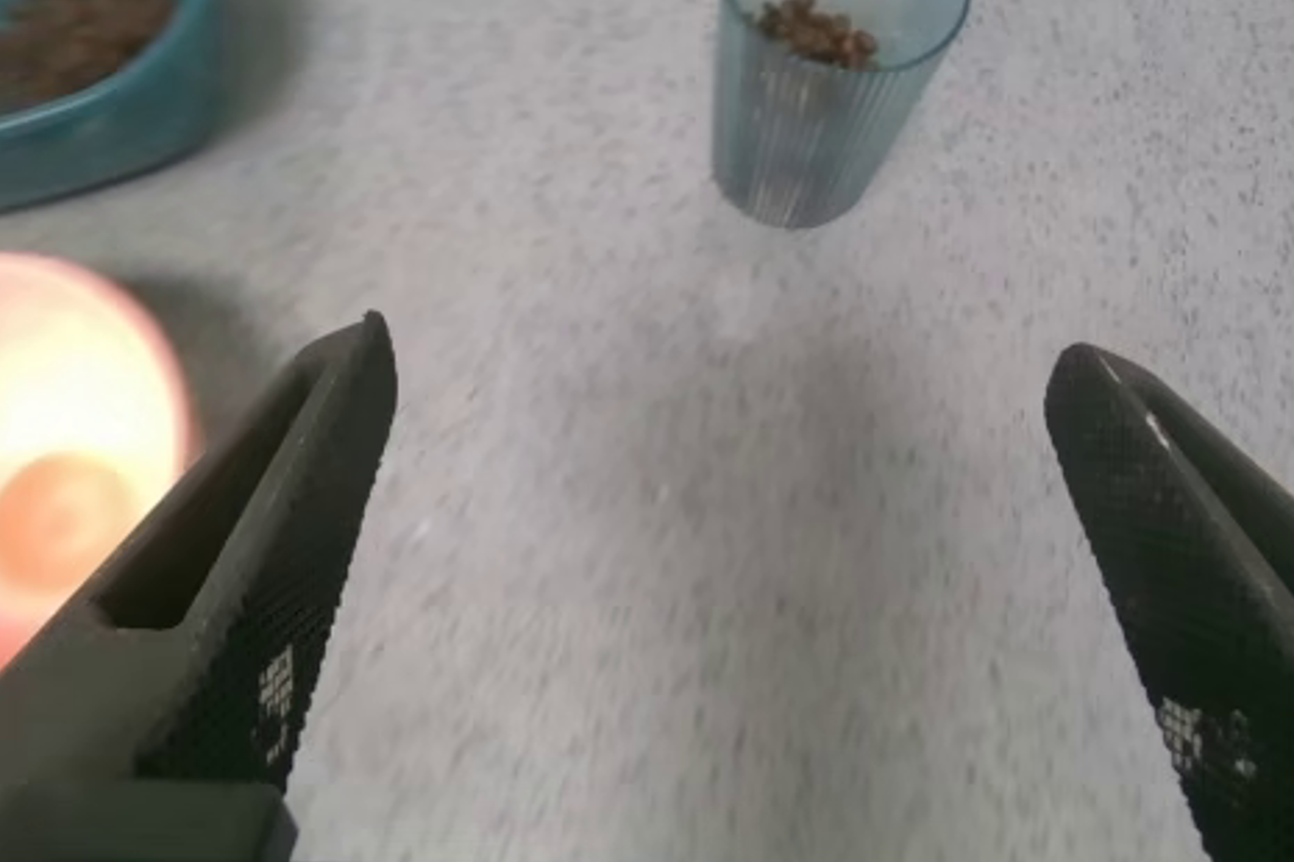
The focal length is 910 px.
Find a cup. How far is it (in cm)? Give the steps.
Location: (833, 90)
Opposite edges: (717, 54), (936, 68)
Size in pixels = sqrt((936 - 717)^2 + (68 - 54)^2) = 219 px
Real size ≈ 7.6 cm
Depth = focal length * real size / size in pixels = 910 * 7.6 / 219 = 31.6 cm
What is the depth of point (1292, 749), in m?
0.08
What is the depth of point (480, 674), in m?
0.32
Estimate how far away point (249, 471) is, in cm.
9.4
